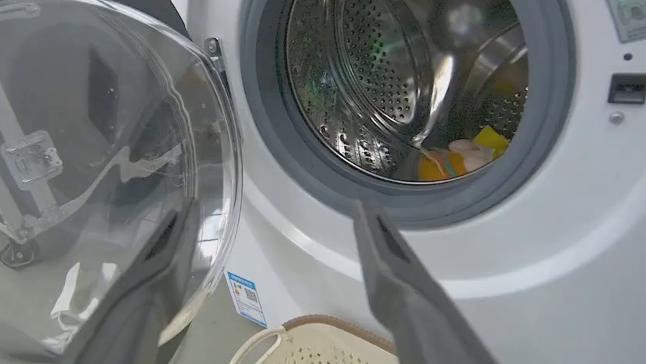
Operator: Could you estimate how far the spot at pixel <578, 14> is from the camera, in inches? Round it.
Robot: Looks like 11 inches.
Operator: Would you say the spot at pixel <356, 105> is behind the spot at pixel <427, 9>, depth-wise, from the camera's view? (yes/no)
Robot: yes
Operator: Which is the more distant of the spot at pixel <621, 89> and the spot at pixel <374, 247>?
Robot: The spot at pixel <621, 89> is farther.
